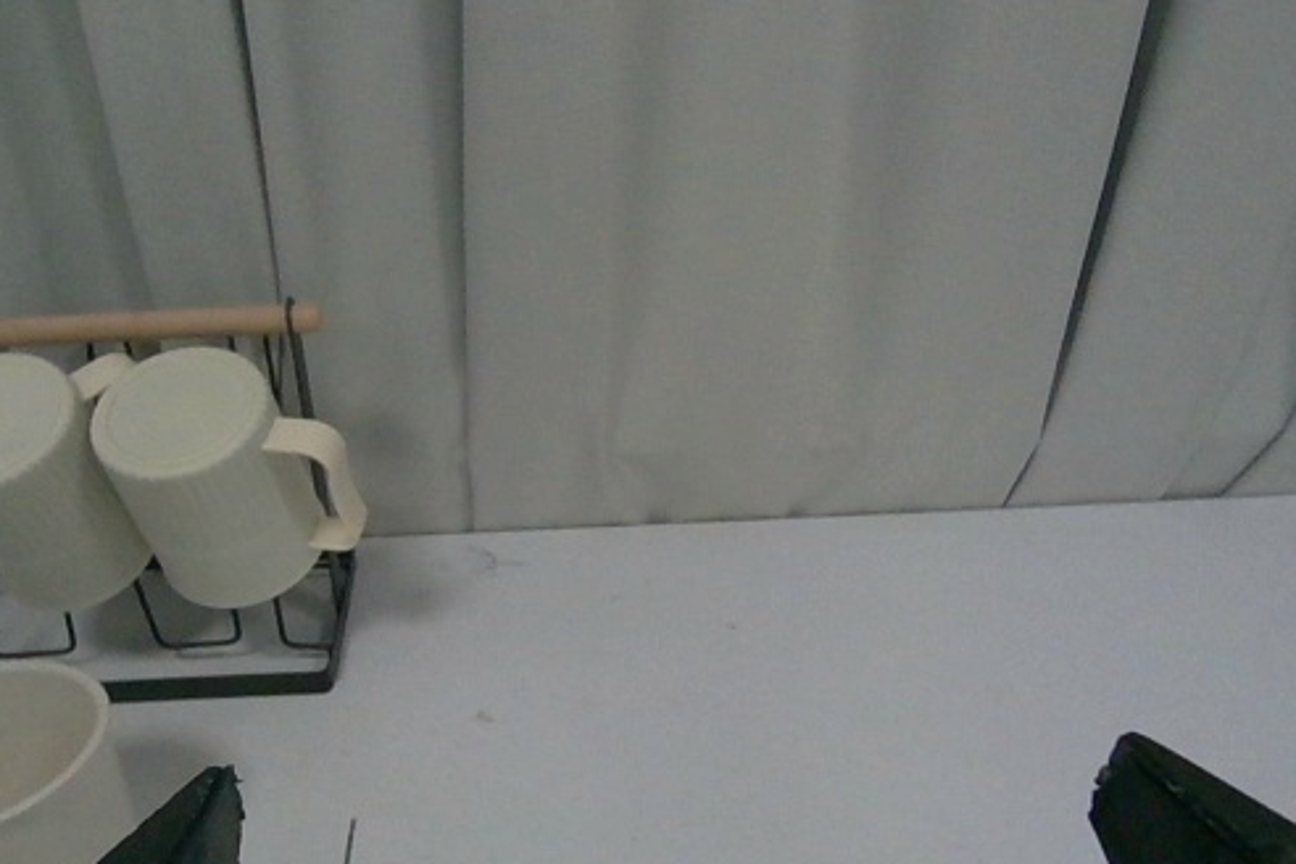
the cup @ (209, 470), width
In mm, please. Number only.
=> 85
Where along the depth axis is the cup @ (209, 470), counting from the camera in mm? Number only.
=> 419
